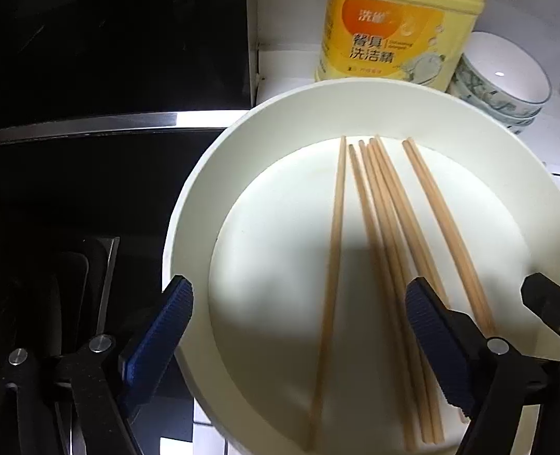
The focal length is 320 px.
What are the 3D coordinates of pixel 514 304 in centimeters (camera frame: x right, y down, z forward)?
(18.4, 6.7, 19.8)

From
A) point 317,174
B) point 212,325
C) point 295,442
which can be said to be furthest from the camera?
point 317,174

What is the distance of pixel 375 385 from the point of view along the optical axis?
0.18m

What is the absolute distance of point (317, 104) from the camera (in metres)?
0.23

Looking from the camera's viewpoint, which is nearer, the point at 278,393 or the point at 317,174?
the point at 278,393

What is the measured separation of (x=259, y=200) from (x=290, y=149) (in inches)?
2.03

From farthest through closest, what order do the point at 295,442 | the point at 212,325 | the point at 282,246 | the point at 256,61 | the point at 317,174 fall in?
the point at 256,61, the point at 317,174, the point at 282,246, the point at 212,325, the point at 295,442

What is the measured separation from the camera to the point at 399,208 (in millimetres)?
234

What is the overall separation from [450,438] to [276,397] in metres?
0.12

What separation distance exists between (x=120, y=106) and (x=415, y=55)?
0.30 metres

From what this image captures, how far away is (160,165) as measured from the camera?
0.28 metres

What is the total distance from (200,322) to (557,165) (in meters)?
0.41

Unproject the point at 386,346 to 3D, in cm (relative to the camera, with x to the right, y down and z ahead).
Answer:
(6.7, 7.9, 18.9)

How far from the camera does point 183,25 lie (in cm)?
21.7

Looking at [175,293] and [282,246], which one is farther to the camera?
[282,246]

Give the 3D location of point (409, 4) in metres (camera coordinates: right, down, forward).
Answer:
(0.099, -0.170, 0.185)

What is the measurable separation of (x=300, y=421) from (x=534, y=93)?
35.5 cm

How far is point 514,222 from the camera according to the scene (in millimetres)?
230

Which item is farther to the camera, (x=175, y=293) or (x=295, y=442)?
(x=295, y=442)

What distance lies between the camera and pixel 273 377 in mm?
180

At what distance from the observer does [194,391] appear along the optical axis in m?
0.12

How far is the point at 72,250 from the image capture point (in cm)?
23.9

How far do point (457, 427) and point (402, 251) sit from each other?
0.449ft
